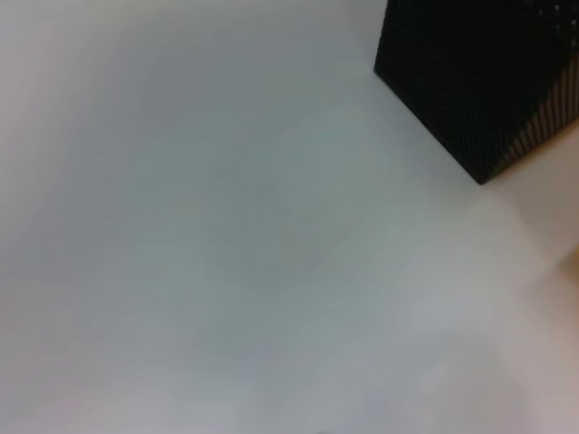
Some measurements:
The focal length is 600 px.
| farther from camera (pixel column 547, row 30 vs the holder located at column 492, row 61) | holder located at column 492, row 61 |
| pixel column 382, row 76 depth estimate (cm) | 26.1 |
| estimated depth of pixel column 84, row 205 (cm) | 24.3 |
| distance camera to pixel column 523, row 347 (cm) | 22.1 |
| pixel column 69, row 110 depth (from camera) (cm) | 25.9 |
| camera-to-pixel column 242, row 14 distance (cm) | 27.7 |
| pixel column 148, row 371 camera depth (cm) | 21.9 |
